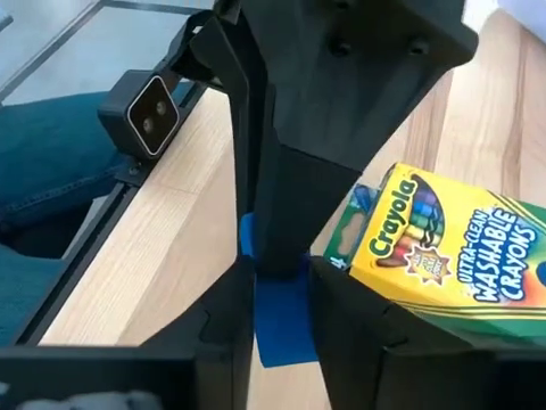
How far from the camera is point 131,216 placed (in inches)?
9.45

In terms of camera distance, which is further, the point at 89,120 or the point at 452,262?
the point at 89,120

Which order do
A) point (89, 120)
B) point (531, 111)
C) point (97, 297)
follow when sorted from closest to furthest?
1. point (97, 297)
2. point (531, 111)
3. point (89, 120)

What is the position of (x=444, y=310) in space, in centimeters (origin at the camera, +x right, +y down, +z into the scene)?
(7.6, 4.7, 17.0)

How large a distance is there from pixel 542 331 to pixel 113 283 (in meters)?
0.21

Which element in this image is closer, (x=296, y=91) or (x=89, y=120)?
(x=296, y=91)

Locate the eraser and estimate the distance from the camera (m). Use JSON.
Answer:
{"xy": [282, 325], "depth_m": 0.109}

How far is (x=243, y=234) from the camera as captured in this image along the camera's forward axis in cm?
11.1

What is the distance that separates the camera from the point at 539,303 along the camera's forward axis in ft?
0.55

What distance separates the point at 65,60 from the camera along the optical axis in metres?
1.71

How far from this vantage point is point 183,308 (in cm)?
20.3

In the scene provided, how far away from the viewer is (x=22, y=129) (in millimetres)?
526

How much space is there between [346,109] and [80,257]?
7.86 inches

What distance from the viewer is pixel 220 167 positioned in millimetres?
257

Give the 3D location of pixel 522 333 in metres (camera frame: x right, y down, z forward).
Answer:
(0.103, 0.053, 0.160)

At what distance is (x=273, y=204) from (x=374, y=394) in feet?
0.17

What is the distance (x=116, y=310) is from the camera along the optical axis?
0.20 meters
